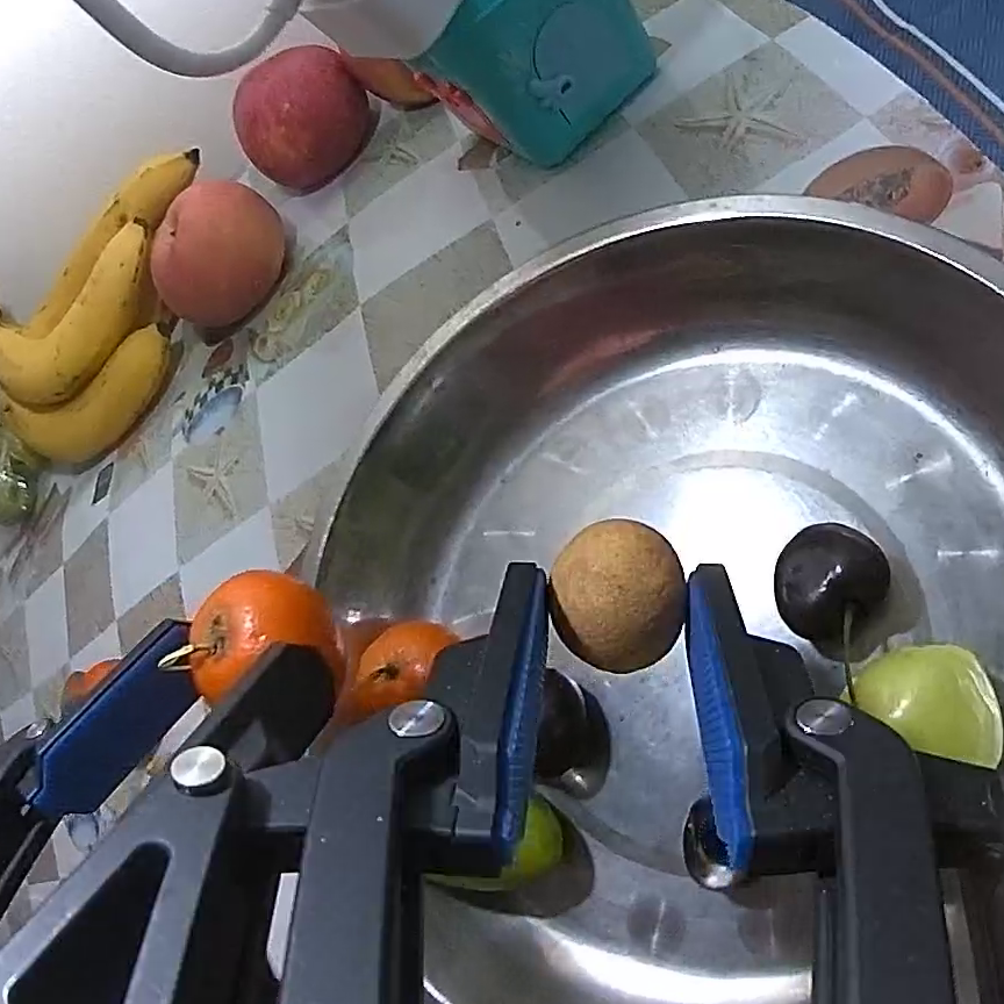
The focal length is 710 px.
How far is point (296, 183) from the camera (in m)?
0.335
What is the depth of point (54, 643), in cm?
31.3
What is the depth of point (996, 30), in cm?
21.0
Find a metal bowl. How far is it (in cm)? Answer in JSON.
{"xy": [730, 375], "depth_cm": 20.2}
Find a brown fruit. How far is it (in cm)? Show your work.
Pixel: (621, 590)
Edges: (618, 520), (618, 672)
Span in the image = 672 - 520 = 152 px
Actual span: about 2.6 cm
Distance = focal length * actual span / span in the image = 710 * 2.6 / 152 = 12.1 cm
